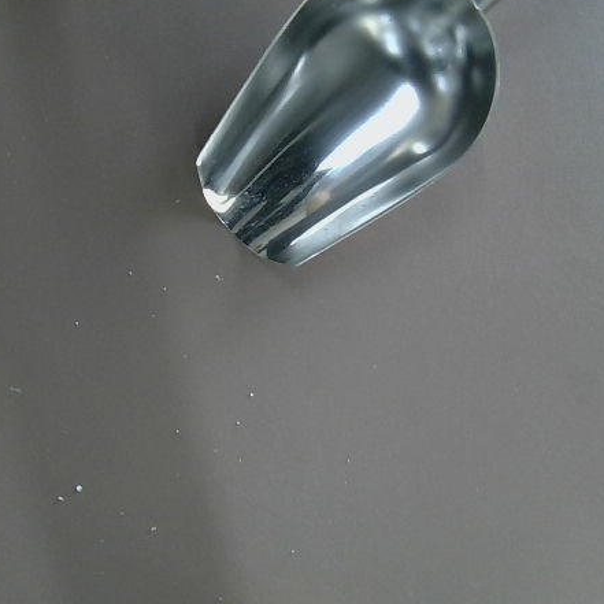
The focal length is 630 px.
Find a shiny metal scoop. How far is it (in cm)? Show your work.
Position in the image: (367, 95)
Opposite edges: (285, 26), (463, 151)
Size in pixels = √((463 - 285)² + (151 - 26)²) = 218 px
True size ≈ 9.6 cm
Distance from the camera = focal length · true size / size in pixels = 630 · 9.6 / 218 = 27.7 cm
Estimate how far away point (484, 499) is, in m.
0.330
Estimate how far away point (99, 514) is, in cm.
32.8
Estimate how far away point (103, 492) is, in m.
0.328
